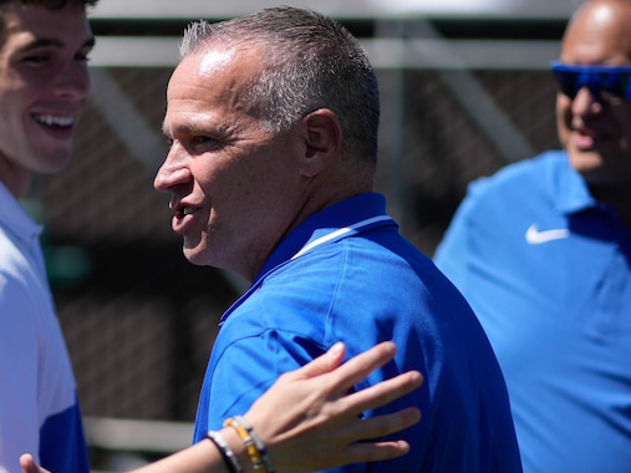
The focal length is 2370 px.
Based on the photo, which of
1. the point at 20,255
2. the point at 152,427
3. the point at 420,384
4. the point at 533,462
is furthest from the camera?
the point at 152,427

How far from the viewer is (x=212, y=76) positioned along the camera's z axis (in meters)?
4.19

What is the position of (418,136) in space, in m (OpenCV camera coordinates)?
(0.56, -0.54, 12.86)

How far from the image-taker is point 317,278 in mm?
3914

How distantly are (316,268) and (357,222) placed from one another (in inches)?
9.5

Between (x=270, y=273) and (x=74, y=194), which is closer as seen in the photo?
(x=270, y=273)

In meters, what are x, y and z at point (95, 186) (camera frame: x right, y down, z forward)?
(-1.33, -0.31, 14.33)

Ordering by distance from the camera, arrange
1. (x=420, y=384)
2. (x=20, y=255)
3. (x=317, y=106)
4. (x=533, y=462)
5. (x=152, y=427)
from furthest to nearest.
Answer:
1. (x=152, y=427)
2. (x=533, y=462)
3. (x=20, y=255)
4. (x=317, y=106)
5. (x=420, y=384)

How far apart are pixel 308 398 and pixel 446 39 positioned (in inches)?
381

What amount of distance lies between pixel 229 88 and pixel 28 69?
1.84 metres

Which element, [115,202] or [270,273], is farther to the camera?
[115,202]

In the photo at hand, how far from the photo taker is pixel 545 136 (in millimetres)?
12878

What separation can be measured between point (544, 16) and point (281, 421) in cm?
812

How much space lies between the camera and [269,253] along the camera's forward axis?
435cm

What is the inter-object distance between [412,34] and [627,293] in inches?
222

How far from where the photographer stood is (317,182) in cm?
423

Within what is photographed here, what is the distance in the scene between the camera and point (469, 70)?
481 inches

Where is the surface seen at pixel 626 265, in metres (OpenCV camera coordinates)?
(0.90, 0.08, 6.87)

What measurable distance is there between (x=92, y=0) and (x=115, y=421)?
7046 mm

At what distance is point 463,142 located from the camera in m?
12.9

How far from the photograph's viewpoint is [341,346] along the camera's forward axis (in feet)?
11.7

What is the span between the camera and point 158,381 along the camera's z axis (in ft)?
45.9
